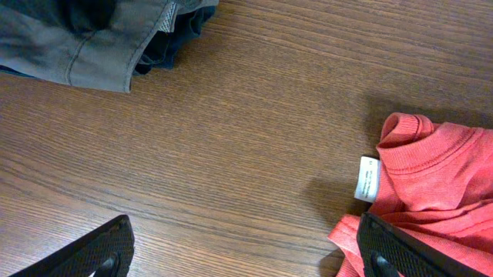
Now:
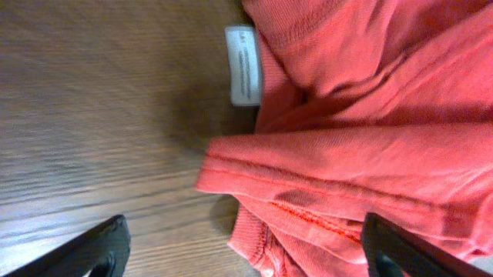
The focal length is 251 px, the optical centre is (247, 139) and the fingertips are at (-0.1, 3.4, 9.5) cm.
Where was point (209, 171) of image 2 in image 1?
[339, 230]
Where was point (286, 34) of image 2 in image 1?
[399, 170]
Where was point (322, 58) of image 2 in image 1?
[420, 189]
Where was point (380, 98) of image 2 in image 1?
[458, 224]
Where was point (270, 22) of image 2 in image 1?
[391, 162]
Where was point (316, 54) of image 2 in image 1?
[417, 186]
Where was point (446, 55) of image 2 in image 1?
out of view
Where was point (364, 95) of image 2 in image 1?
[446, 219]
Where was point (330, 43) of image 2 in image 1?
[427, 183]
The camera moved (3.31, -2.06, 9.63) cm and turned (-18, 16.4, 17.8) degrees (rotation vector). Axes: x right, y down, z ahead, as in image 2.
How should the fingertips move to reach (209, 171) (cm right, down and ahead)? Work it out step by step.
Same point in image 1: (339, 230)
Lens distortion: small
With the camera's turn undone = (339, 230) rotated by (18, -16.4, -17.8) degrees = (271, 127)
Parallax in x = 271 − 209 = 62 px
Pixels from centre = 271 − 247 = 24 px
Depth = (focal length × move right − pixels from centre × move ahead) / parallax = (251 × 3.31 − 24 × 9.63) / 62 = (830.81 − 231.12) / 62 = 599.69 / 62 = 9.7 cm
Right of the camera = (x − centre x) × depth / focal length = (209 − 247) × 9.7 / 251 = -1.5 cm
Down from the camera = (y − centre y) × depth / focal length = (171 − 139) × 9.7 / 251 = 1.2 cm
Offset = (right, down, depth) − fingertips = (-1.5, 1.2, 9.7) − (-0.1, 3.4, 9.5) = (-1.4, -2.2, 0.2) cm
Between the fingers? no
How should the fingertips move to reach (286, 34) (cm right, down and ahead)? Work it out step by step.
Same point in image 1: (399, 170)
Lens distortion: small
With the camera's turn undone = (399, 170) rotated by (18, -16.4, -17.8) degrees = (308, 58)
Parallax in y = 58 − 34 = 24 px
Pixels from centre = 58 − 139 = -81 px
Depth = (focal length × move down − pixels from centre × move ahead) / parallax = (251 × (-2.06) − (-81) × 9.63) / 24 = (-517.06 − (-780.03)) / 24 = 262.97 / 24 = 11.0 cm
Right of the camera = (x − centre x) × depth / focal length = (286 − 247) × 11.0 / 251 = 1.7 cm
Down from the camera = (y − centre y) × depth / focal length = (34 − 139) × 11.0 / 251 = -4.6 cm
Offset = (right, down, depth) − fingertips = (1.7, -4.6, 11.0) − (-0.1, 3.4, 9.5) = (1.8, -8.0, 1.5) cm
Between the fingers? no
